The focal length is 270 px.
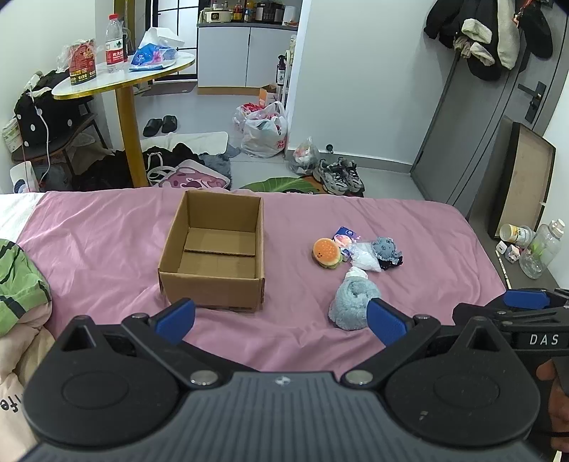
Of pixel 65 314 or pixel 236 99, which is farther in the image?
pixel 236 99

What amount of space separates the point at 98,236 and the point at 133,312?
9.22 inches

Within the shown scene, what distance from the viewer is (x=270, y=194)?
651 mm

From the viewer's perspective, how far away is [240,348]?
0.389 m

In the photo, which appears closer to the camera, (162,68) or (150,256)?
(150,256)

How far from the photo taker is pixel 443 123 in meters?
1.336

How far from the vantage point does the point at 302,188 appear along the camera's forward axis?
4.721ft

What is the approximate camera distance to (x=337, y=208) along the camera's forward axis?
0.651 metres

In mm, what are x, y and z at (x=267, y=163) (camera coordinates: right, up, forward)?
(-84, 455, 1578)

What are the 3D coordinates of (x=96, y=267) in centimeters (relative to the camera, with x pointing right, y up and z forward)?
(-38.4, -6.3, 45.2)

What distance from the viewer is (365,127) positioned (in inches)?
58.84

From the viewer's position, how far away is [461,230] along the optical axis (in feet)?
2.095

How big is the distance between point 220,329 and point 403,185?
1.610 metres

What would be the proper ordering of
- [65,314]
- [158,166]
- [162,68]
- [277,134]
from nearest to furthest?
[65,314] → [162,68] → [158,166] → [277,134]

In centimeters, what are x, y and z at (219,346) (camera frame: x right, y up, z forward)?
(-9.8, -17.2, 38.9)

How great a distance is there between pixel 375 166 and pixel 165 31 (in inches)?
59.15

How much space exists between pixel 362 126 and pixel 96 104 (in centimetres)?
161.7

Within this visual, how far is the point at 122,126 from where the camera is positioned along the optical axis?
34.19 inches

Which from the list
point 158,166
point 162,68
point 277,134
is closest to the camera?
point 162,68

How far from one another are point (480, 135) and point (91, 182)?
2036 millimetres

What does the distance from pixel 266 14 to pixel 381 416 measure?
9.572 feet

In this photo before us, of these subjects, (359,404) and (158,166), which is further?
(158,166)

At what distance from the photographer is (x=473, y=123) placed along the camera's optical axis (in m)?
1.075
